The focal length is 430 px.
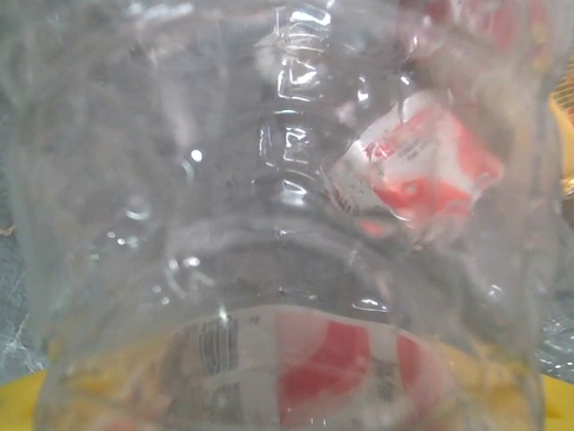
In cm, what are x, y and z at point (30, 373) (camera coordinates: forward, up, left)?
(18.2, -6.6, 10.7)

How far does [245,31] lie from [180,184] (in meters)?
0.105

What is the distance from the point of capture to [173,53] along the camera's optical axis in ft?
0.790

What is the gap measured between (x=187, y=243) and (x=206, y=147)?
5.8cm

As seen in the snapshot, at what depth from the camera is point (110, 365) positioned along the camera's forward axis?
77mm

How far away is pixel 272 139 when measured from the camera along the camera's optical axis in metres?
0.228

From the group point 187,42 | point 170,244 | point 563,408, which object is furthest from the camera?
point 187,42

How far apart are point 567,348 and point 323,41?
8.34 inches

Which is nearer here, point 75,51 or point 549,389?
point 549,389

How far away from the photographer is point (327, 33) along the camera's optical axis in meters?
0.257

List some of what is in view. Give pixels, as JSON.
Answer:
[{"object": "red-and-white label", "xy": [431, 168]}]

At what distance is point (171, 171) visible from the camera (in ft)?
0.715

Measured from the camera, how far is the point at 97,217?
0.675ft

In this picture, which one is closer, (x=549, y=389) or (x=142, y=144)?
(x=549, y=389)

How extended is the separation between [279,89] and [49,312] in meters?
0.159

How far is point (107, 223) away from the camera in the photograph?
0.205 m

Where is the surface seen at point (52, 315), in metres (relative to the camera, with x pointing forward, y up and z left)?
(0.189, -0.043, 0.102)

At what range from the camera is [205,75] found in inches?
9.41
